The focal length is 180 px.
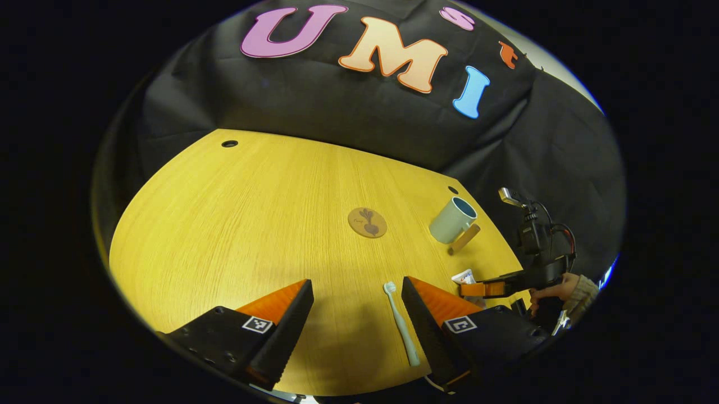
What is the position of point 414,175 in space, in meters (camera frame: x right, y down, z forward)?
(0.212, -0.139, 0.667)

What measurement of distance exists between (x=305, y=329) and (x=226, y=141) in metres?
0.594

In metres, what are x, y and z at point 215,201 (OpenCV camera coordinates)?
(-0.271, -0.012, 0.257)

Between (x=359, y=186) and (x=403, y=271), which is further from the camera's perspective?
(x=359, y=186)

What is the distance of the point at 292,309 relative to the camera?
9.1 centimetres

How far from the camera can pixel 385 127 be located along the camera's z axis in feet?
1.940

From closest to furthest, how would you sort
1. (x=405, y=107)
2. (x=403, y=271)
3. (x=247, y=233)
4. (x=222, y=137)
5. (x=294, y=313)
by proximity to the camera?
(x=294, y=313)
(x=247, y=233)
(x=403, y=271)
(x=222, y=137)
(x=405, y=107)

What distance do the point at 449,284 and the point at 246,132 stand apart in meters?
0.780

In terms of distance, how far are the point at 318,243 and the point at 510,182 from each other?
99.9 cm

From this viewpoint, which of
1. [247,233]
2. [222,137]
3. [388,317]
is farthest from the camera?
[222,137]

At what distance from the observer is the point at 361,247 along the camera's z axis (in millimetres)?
310

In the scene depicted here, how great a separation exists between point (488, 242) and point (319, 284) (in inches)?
20.69

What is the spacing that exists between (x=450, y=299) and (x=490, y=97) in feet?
3.026

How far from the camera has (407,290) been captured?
130 millimetres

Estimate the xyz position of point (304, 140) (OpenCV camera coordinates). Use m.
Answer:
(-0.198, -0.271, 0.585)

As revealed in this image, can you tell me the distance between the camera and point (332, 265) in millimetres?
259

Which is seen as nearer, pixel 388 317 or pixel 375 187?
pixel 388 317

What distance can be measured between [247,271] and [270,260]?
0.041 metres

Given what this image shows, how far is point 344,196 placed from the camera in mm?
411

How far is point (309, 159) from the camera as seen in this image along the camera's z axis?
19.21 inches

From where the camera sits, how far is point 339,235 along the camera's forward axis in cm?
31.4

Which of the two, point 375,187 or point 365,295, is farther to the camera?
point 375,187

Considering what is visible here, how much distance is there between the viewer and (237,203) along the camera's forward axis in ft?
0.909
